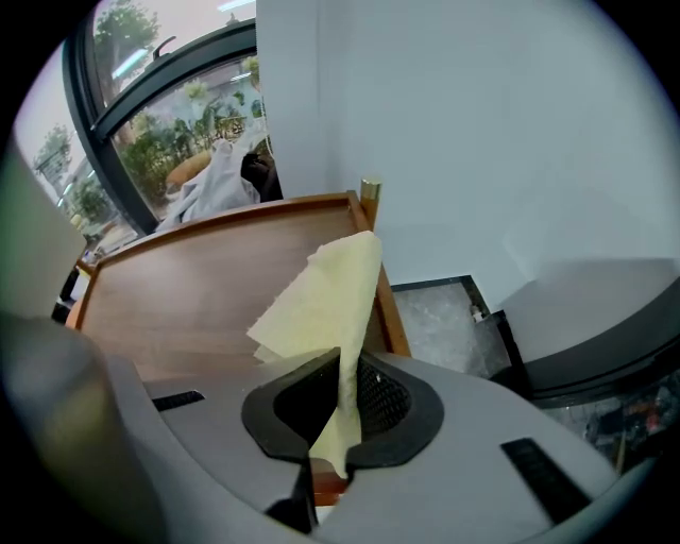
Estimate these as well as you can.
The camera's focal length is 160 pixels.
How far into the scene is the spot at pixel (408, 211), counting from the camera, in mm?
438 millimetres
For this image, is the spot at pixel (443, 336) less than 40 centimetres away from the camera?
no
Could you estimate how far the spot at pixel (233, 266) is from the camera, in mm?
153 millimetres
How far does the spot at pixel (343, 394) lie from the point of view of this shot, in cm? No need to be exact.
9 centimetres
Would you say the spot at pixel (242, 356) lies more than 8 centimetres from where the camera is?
yes
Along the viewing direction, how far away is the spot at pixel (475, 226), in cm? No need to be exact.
51 centimetres
